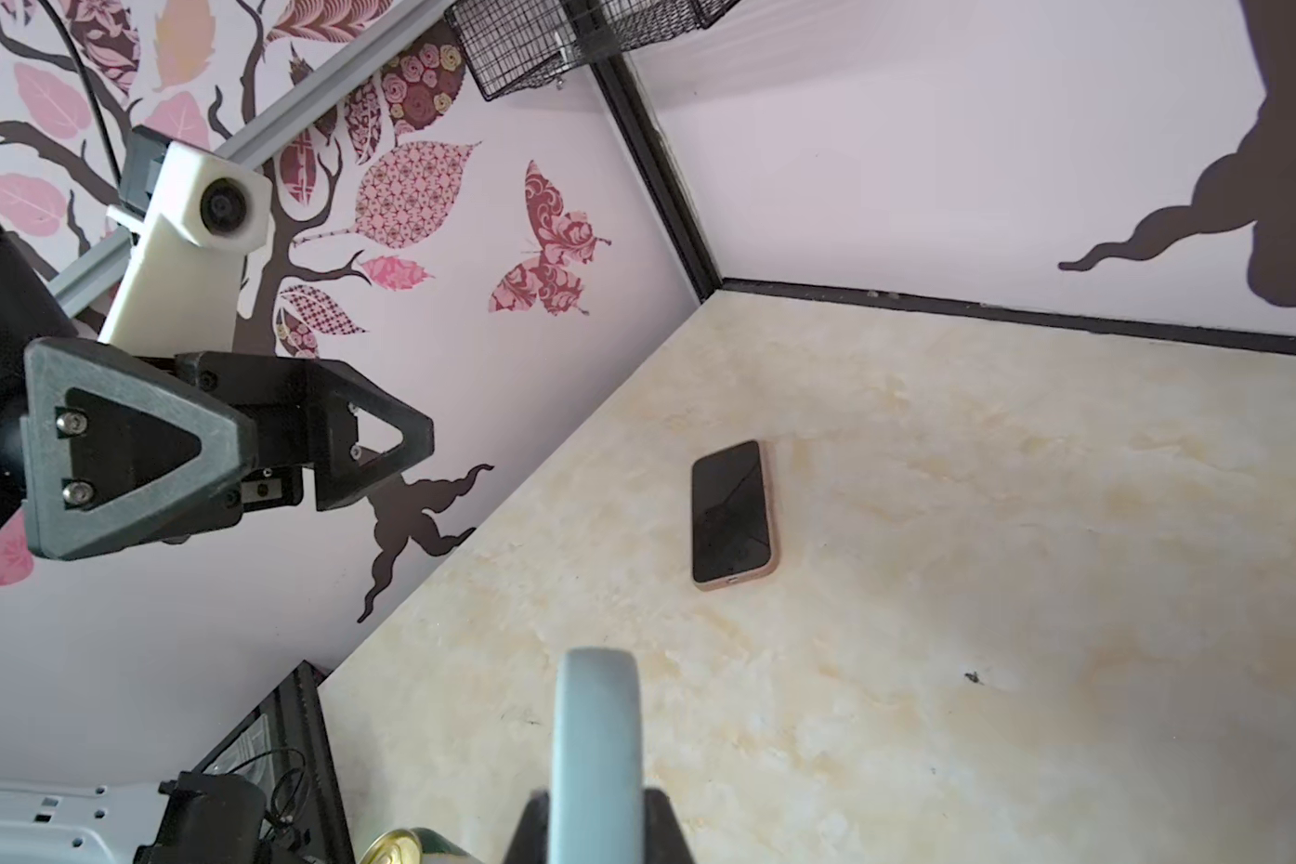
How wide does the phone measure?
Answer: Something like 7 cm.
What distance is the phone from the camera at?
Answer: It's roughly 58 cm from the lens.
